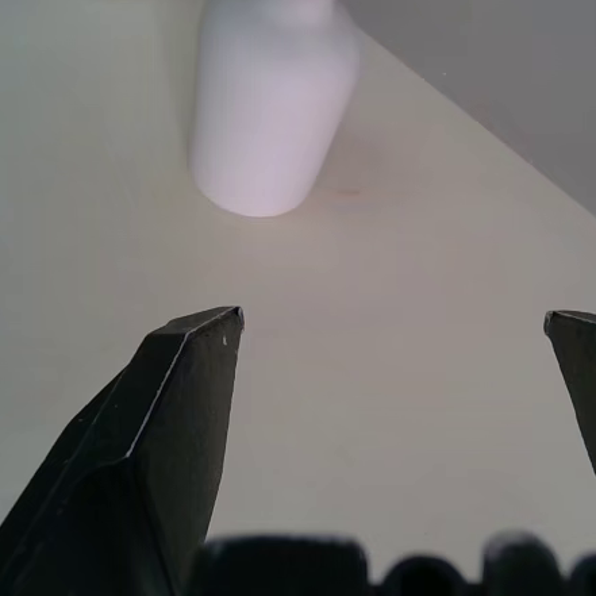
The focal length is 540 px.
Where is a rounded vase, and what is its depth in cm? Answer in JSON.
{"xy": [272, 84], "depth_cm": 23.7}
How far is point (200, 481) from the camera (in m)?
0.077
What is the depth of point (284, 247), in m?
0.316
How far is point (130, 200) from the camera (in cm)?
29.5
